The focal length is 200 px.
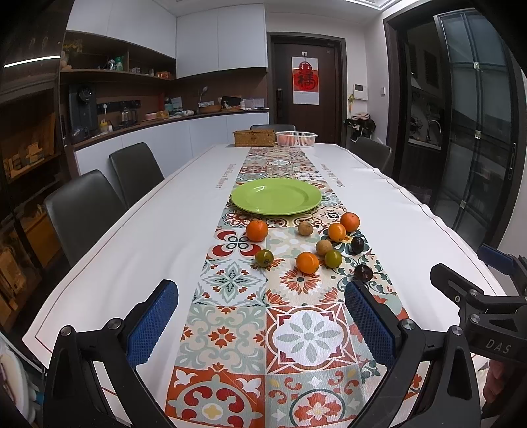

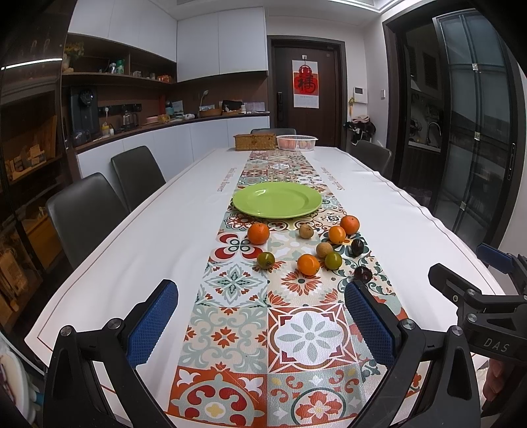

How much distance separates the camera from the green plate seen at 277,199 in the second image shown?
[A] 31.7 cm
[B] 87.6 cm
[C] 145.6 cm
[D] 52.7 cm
[D]
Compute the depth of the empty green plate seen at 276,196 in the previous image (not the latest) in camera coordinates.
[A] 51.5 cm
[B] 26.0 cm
[A]
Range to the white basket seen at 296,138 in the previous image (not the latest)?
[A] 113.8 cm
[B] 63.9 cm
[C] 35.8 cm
[A]
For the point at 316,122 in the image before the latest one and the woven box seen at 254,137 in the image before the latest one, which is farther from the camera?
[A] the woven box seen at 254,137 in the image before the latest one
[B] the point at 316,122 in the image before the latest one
[B]
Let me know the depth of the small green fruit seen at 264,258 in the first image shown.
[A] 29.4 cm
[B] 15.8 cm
[A]
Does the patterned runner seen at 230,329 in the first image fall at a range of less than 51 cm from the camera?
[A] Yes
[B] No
[A]
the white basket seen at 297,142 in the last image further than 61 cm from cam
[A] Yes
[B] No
[A]
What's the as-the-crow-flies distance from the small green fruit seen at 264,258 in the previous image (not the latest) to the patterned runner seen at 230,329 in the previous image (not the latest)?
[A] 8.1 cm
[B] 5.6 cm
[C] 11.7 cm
[C]
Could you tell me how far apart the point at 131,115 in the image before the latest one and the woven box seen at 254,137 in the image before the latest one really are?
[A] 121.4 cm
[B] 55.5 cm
[A]
